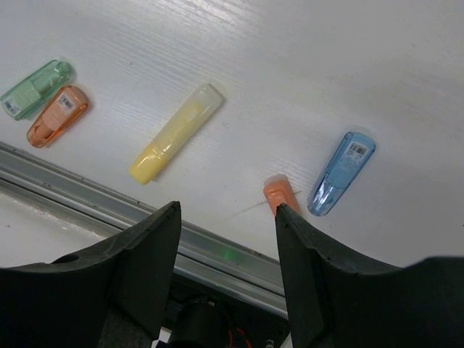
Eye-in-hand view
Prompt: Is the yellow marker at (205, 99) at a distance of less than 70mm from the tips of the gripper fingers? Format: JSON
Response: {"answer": false}

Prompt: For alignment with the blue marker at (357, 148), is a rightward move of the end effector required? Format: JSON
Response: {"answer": true}

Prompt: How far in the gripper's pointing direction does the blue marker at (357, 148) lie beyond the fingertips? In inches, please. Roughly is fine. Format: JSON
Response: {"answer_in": 3}

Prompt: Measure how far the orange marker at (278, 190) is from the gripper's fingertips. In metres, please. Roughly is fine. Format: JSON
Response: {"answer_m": 0.12}

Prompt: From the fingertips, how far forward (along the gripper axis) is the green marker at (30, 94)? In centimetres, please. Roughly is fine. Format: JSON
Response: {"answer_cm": 15}

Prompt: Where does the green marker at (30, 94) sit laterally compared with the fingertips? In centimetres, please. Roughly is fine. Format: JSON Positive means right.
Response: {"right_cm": -19}

